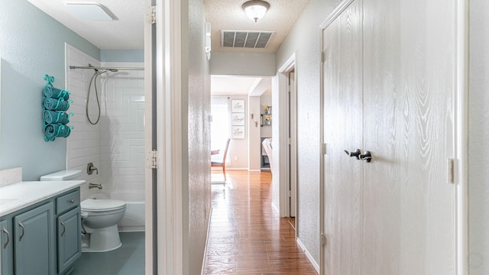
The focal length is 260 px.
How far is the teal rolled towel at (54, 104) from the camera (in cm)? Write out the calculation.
Edge pixels: (42, 103), (69, 106)
Physical span ≈ 26.4 cm
Apparent span = sqrt((69 - 42)^2 + (106 - 103)^2) = 27 px
Depth = focal length * physical span / apparent span = 260 * 26.4 / 27 = 254.2 cm
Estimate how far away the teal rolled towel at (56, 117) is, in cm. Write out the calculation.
Edge pixels: (43, 115), (69, 117)
Physical span ≈ 25.5 cm
Apparent span = sqrt((69 - 43)^2 + (117 - 115)^2) = 26 px
Depth = focal length * physical span / apparent span = 260 * 25.5 / 26 = 255.0 cm
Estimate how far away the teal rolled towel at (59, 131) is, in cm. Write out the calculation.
Edge pixels: (44, 130), (71, 131)
Physical span ≈ 26.2 cm
Apparent span = sqrt((71 - 44)^2 + (131 - 130)^2) = 27 px
Depth = focal length * physical span / apparent span = 260 * 26.2 / 27 = 252.3 cm
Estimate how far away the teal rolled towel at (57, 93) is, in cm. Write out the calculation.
Edge pixels: (42, 90), (69, 95)
Physical span ≈ 27.3 cm
Apparent span = sqrt((69 - 42)^2 + (95 - 90)^2) = 27 px
Depth = focal length * physical span / apparent span = 260 * 27.3 / 27 = 262.9 cm
